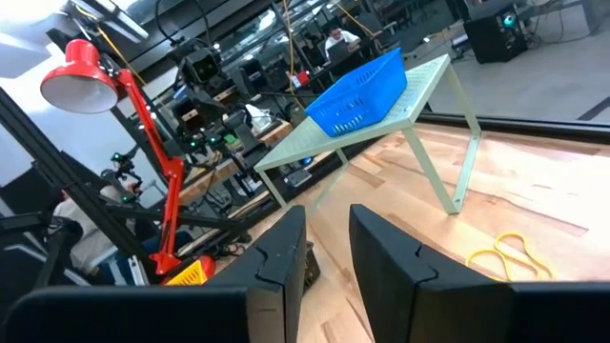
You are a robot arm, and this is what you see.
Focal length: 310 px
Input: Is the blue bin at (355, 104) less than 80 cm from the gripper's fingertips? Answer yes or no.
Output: yes
